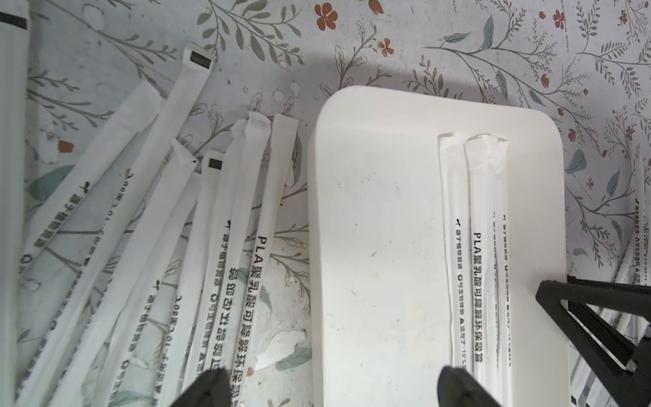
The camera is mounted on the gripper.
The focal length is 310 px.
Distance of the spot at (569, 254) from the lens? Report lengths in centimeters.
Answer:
approx. 26.1 cm
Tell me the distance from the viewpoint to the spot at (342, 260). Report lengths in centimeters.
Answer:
approx. 18.3 cm
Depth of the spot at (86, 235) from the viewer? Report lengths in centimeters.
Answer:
approx. 14.9 cm
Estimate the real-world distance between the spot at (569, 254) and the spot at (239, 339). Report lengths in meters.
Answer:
approx. 0.283 m
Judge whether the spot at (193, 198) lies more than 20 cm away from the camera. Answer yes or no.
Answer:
no
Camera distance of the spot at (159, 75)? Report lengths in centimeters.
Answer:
approx. 16.3 cm
